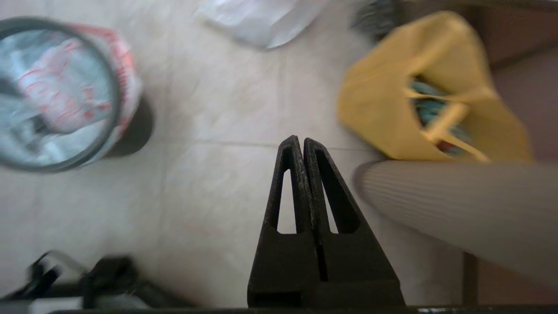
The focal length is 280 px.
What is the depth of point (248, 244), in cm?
76.4
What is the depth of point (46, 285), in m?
0.51
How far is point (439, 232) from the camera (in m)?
0.46
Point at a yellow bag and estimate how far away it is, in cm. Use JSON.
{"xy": [430, 49], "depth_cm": 49.1}
